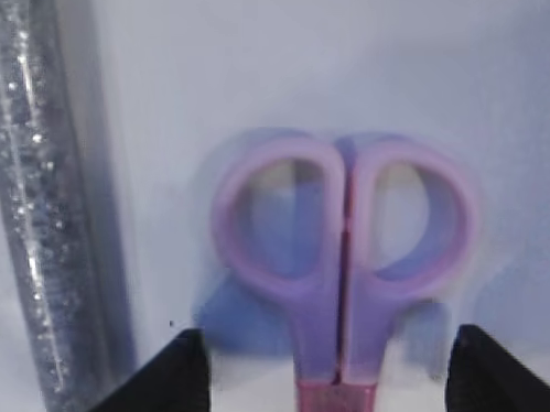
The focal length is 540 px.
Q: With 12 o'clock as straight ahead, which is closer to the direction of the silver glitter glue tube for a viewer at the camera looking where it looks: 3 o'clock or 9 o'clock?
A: 9 o'clock
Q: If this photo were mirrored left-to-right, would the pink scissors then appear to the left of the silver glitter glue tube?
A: yes
